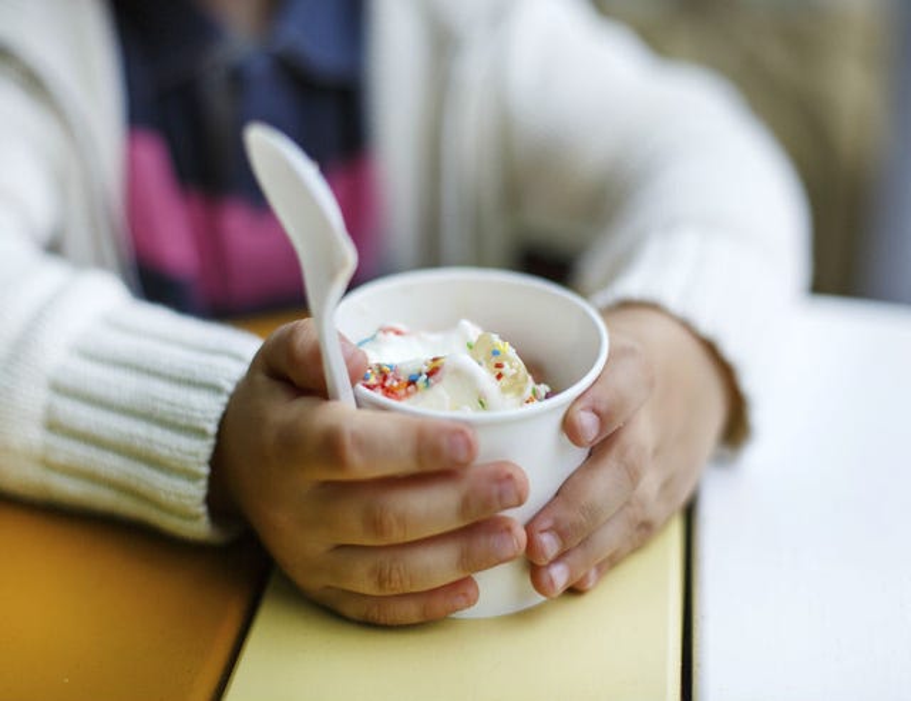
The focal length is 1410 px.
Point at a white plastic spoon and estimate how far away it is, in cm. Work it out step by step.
Pixel: (309, 237)
Endpoints: (275, 128), (352, 405)
Size in pixels = √((352 - 275)² + (405 - 128)²) = 288 px
Physical size ≈ 7.3 cm
Depth = focal length × physical size / size in pixels = 1410 × 7.3 / 288 = 35.7 cm
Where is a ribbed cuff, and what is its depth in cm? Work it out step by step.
Pixel: (143, 416)
Endpoints: (120, 513), (168, 311)
Size in pixels = √((168 - 120)² + (513 - 311)²) = 208 px
Physical size ≈ 6.5 cm
Depth = focal length × physical size / size in pixels = 1410 × 6.5 / 208 = 44.1 cm
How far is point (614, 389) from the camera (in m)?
0.405
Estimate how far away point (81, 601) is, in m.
0.421
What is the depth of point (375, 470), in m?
0.372
